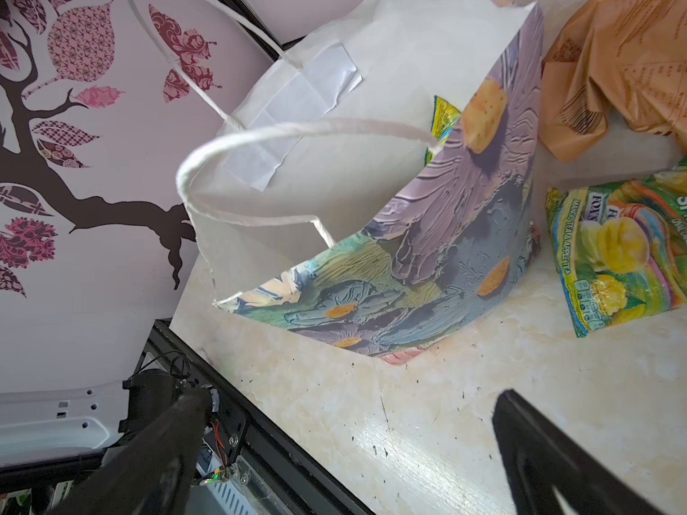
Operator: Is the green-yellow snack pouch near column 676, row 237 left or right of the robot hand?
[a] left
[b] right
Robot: [b] right
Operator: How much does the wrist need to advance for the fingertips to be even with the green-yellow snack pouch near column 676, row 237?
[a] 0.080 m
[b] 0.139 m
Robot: [b] 0.139 m
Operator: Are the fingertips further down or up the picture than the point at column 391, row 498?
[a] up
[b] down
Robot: [a] up
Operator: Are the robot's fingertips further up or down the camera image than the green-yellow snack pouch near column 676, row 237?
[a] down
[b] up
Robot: [a] down
